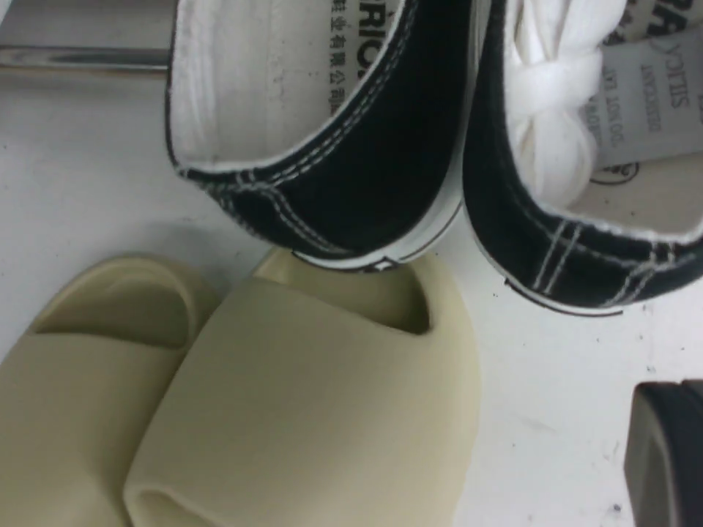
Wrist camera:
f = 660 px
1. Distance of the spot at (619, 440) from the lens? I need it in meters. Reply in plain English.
About 0.243m.
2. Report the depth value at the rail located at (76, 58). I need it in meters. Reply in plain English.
I'd say 0.356m.
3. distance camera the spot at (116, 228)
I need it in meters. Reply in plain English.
0.345m or so.
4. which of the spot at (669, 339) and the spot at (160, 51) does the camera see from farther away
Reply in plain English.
The spot at (160, 51) is further.
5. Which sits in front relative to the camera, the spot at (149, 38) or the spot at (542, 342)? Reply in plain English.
The spot at (542, 342), it seems.
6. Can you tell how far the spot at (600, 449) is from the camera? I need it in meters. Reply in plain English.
Looks like 0.246m.
